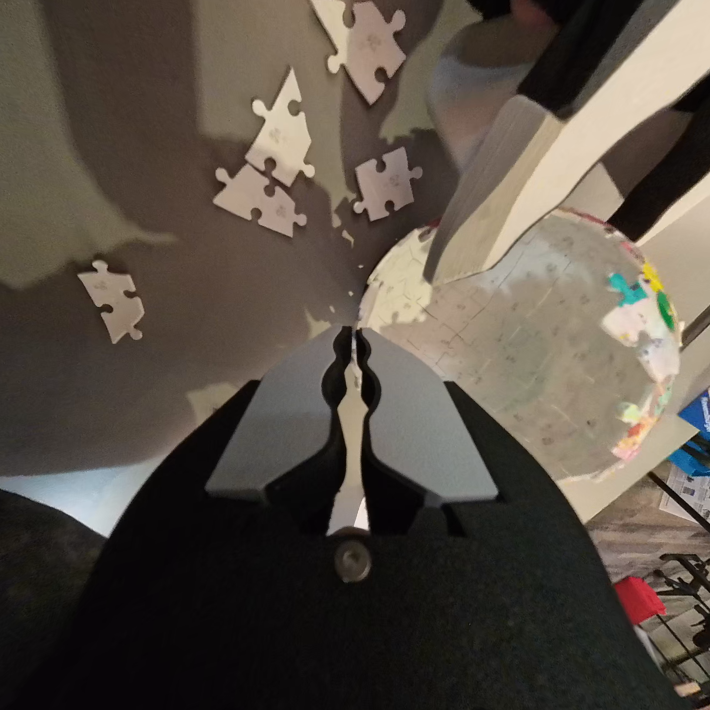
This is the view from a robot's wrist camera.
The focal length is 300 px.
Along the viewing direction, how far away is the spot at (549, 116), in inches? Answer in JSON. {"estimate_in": 2.4}
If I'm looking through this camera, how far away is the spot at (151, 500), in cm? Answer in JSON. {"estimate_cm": 6.1}
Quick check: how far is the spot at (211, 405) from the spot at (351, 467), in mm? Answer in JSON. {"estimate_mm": 138}
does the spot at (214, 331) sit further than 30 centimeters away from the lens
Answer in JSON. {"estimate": false}
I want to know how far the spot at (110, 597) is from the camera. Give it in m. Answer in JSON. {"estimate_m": 0.048}
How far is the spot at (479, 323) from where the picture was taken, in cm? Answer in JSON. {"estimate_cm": 14.5}
